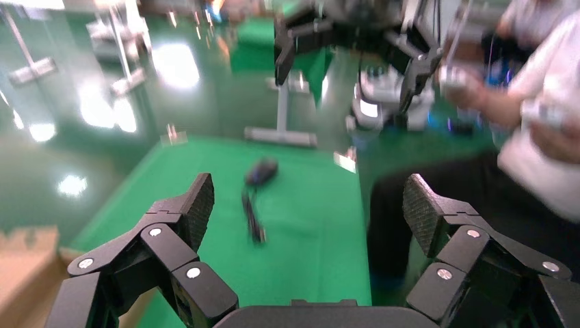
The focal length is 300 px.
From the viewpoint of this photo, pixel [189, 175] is 77.3 cm away.
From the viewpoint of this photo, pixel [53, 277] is 52.0 cm away.
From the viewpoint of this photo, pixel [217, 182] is 76.0 cm away.
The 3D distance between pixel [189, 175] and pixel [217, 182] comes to 8.0 cm.
